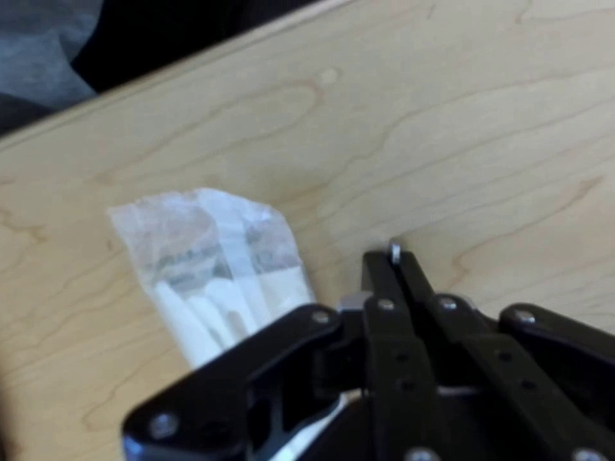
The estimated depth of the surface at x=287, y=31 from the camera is 13.8 cm.
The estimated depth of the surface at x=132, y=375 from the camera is 18.4 cm.
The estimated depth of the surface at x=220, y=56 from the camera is 13.9 cm.
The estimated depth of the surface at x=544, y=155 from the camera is 16.3 cm.
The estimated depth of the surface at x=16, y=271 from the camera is 16.0 cm.
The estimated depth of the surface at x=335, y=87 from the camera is 14.6 cm.
